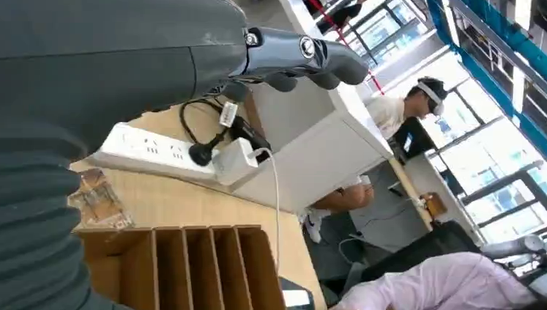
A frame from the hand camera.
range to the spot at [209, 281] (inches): 11.0
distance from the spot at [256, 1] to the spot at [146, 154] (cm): 64.2
